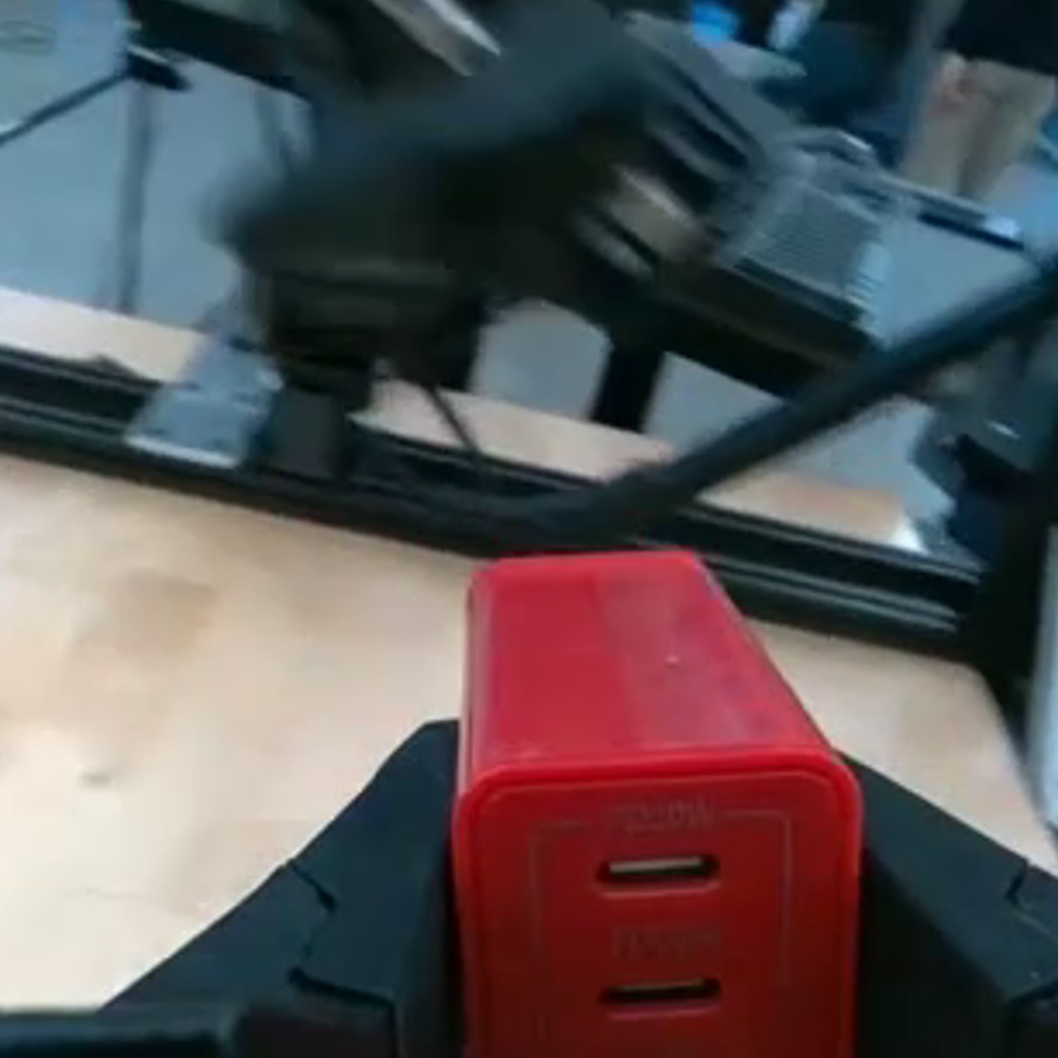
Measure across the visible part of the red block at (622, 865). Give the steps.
Physical size ≈ 2.8 cm
Edge pixels: (453, 865), (859, 865)
Size in the image = 859 - 453 = 406 px
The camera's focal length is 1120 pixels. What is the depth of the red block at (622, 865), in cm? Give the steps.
Depth = focal length × physical size / size in the image = 1120 × 2.8 / 406 = 7.7 cm
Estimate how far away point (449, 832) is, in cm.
8.1
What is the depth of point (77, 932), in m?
0.344
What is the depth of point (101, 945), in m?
0.341
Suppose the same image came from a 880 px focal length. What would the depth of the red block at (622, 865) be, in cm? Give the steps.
Depth = focal length × physical size / size in the image = 880 × 2.8 / 406 = 6.1 cm
